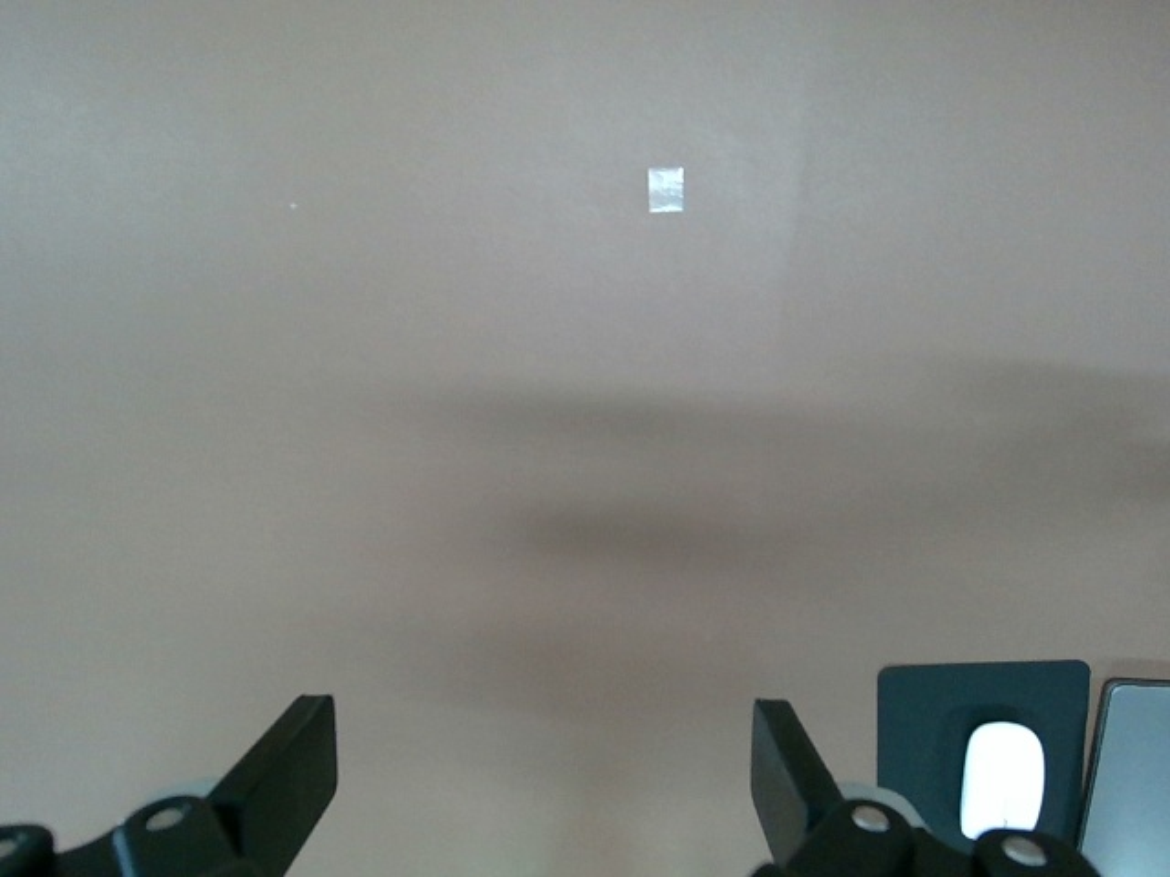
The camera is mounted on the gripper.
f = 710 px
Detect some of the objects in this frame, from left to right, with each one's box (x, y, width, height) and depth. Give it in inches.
- silver tape square: [647, 168, 37, 46], 19.8 in
- black mouse pad: [878, 661, 212, 190], 22.7 in
- white computer mouse: [960, 722, 86, 117], 22.4 in

